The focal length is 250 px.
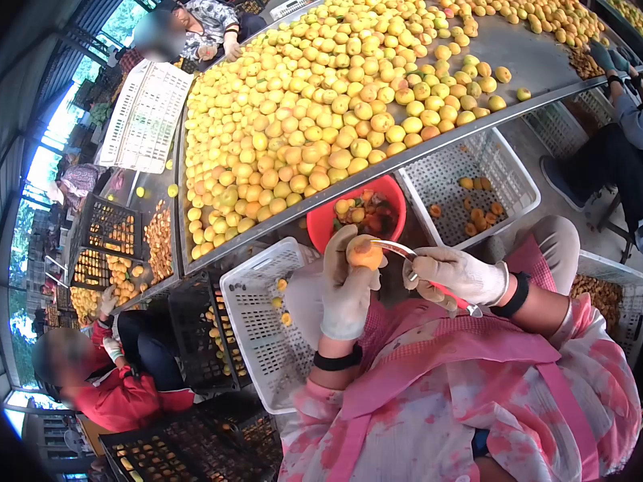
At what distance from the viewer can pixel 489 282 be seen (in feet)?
0.78

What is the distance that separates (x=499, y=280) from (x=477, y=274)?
37 mm

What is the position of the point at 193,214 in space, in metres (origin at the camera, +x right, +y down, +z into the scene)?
(-0.422, -0.081, 0.730)

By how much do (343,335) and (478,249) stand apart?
0.65 metres

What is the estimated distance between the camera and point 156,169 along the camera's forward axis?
0.88 metres

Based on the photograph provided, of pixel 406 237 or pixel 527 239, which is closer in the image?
pixel 527 239

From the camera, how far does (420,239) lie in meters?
0.85

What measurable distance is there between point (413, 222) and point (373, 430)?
30.49 inches

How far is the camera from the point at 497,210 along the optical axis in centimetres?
70.8

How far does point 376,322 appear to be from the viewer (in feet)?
1.59

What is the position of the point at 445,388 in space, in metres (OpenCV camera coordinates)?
(0.132, 0.166, 0.211)

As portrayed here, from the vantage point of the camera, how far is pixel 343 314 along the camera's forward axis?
11.13 inches

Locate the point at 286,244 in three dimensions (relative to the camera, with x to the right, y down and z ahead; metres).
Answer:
(-0.108, 0.013, 0.767)

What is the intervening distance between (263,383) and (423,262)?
2.385 feet

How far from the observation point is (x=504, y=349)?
0.21 metres

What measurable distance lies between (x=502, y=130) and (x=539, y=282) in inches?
27.94

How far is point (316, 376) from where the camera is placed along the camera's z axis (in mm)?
317

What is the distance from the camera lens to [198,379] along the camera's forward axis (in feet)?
2.85

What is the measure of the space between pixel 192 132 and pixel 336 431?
3.470 ft
